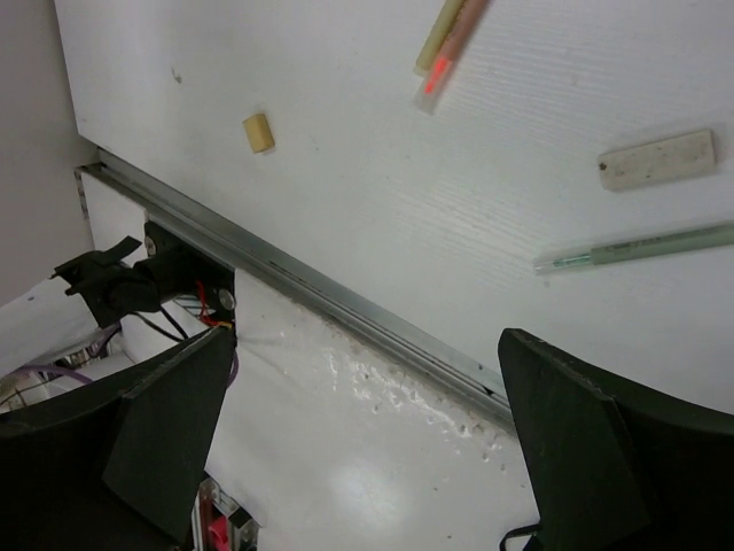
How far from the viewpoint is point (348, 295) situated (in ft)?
1.50

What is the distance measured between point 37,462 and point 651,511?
3.59 inches

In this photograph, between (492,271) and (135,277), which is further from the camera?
(135,277)

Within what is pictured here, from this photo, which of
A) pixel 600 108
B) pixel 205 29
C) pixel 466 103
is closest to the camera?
pixel 600 108

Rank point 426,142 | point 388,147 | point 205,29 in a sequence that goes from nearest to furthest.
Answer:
point 426,142 < point 388,147 < point 205,29

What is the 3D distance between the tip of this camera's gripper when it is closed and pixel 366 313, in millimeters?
306

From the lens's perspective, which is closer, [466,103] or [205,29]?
[466,103]

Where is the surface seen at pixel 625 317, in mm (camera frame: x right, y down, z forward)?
(169, 28, 289)

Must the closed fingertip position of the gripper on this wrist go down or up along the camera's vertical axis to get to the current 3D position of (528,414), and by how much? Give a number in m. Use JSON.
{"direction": "down", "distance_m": 0.018}

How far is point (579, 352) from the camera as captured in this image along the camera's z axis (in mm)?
317

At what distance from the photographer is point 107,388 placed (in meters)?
0.09

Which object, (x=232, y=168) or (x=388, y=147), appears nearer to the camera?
(x=388, y=147)

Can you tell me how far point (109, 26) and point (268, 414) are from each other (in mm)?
534

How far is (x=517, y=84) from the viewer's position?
282mm

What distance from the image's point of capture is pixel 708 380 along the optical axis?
0.892ft

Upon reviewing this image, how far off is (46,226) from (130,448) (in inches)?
31.95

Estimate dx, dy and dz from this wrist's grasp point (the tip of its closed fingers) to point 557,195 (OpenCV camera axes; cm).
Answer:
(12.6, -7.1, 14.1)

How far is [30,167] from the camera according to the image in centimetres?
68.2

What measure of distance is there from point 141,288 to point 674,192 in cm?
51.5

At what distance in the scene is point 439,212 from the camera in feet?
1.14

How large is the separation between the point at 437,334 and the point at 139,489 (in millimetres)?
319

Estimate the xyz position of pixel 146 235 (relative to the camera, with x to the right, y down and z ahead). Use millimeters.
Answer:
(-317, -55, 657)

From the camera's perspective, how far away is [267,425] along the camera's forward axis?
0.64 meters

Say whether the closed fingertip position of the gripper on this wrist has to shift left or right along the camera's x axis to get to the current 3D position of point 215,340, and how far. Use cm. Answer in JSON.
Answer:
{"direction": "left", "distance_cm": 4.4}

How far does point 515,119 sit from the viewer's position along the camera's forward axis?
11.43 inches

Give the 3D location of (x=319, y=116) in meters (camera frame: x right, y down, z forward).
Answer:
(-0.038, -0.136, 0.390)
